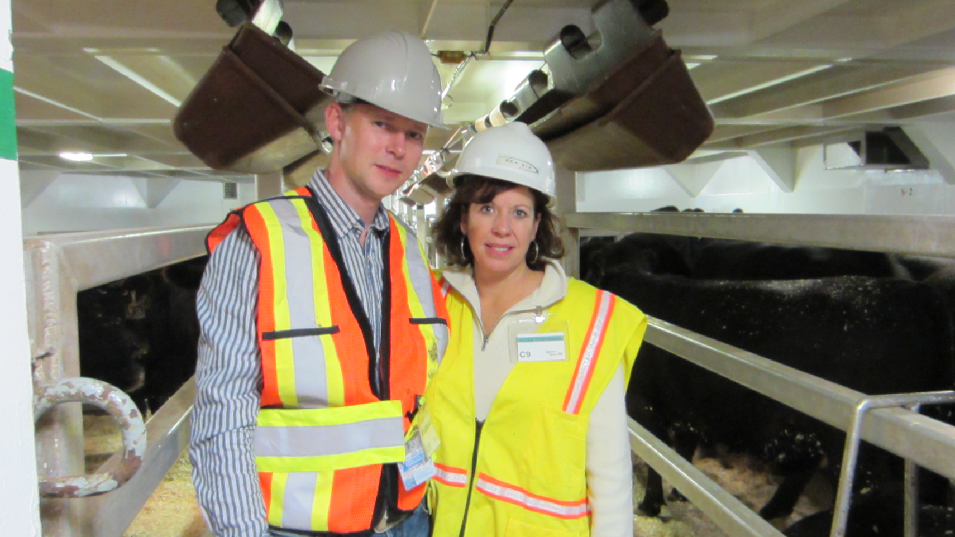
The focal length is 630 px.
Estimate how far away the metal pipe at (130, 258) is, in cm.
100.6
